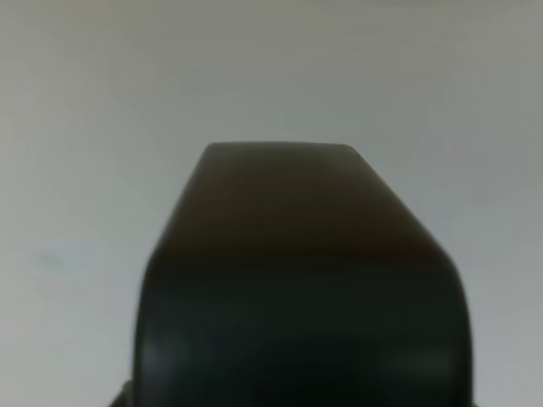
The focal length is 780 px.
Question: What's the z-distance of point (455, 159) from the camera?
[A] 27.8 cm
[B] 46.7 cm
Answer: [A] 27.8 cm

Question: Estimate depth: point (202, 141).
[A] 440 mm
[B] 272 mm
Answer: [B] 272 mm

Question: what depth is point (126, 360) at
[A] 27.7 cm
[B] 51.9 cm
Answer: [A] 27.7 cm

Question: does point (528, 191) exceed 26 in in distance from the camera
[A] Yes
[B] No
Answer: [B] No

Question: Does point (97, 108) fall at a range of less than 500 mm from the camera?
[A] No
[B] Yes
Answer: [B] Yes

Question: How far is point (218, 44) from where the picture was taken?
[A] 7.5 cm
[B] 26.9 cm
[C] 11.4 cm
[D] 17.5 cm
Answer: [B] 26.9 cm

